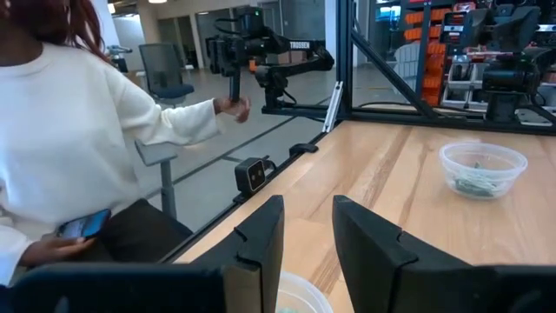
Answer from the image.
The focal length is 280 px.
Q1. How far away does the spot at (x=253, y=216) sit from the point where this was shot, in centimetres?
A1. 8.5 centimetres

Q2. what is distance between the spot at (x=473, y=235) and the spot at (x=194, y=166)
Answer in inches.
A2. 99.5 inches

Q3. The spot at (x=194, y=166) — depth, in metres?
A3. 2.635 metres

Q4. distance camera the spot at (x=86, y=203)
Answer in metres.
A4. 0.675 metres

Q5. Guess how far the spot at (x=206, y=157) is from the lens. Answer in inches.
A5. 109.8 inches

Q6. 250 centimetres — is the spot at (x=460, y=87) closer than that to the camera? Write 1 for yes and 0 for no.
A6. 1

